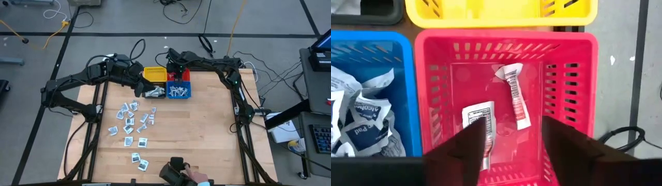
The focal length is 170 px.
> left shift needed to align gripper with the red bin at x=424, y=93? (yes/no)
yes
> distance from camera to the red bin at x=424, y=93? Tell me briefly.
92 millimeters from the camera.
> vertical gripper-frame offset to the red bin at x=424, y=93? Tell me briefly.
24 millimeters up in the wrist view.
